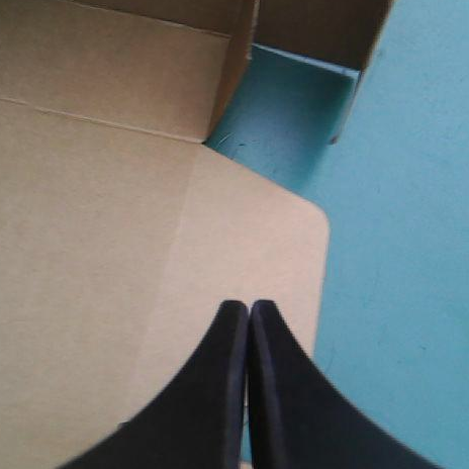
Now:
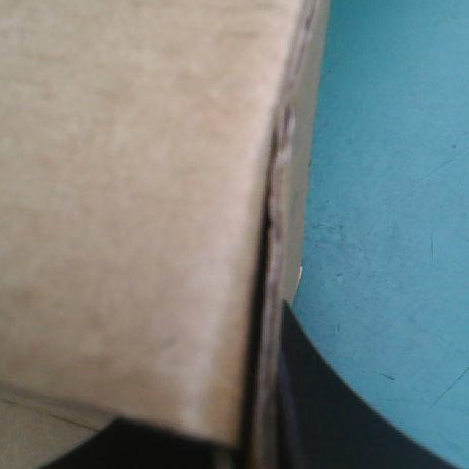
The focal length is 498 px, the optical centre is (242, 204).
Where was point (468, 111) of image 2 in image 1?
out of view
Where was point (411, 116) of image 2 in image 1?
out of view
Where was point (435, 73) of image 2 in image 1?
out of view
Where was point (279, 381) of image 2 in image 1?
on the gripper
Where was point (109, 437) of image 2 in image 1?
on the gripper
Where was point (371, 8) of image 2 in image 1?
out of view
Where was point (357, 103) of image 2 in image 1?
out of view
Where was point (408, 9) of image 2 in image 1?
out of view
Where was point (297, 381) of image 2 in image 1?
on the gripper
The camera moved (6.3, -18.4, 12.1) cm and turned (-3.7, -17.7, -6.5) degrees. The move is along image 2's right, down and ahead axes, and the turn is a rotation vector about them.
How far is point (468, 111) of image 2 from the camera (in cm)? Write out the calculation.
Same point in image 1: out of view, so can't triangulate
Depth ≈ 26.2 cm
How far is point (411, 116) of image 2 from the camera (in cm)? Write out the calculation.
Same point in image 1: out of view, so can't triangulate
Depth ≈ 26.5 cm
